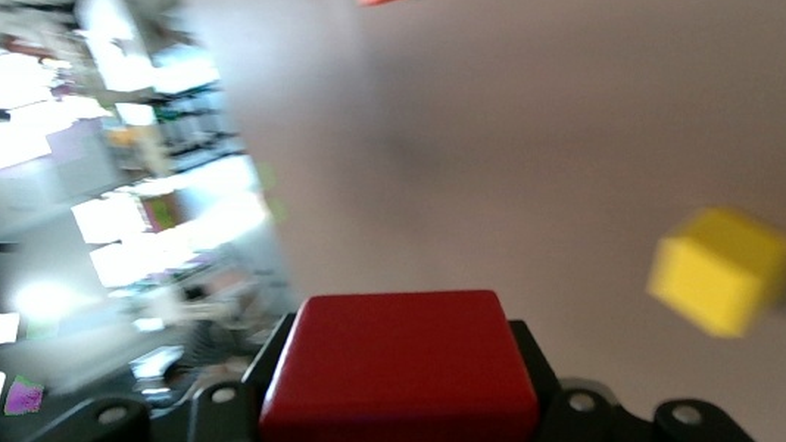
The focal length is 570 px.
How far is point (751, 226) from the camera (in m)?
0.33
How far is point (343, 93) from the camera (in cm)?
73.7
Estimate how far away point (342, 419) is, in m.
0.11
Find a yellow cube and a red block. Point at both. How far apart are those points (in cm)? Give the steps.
Yellow cube: pixel (726, 265), depth: about 30.4 cm
Red block: pixel (402, 391), depth: about 11.2 cm
Offset in the image plane: about 15.9 cm
Depth offset = 30.4 - 11.2 = 19.2 cm
Straight-line distance = sqrt(offset in the image plane^2 + depth offset^2) = sqrt(15.9^2 + 19.2^2) = 24.9 cm
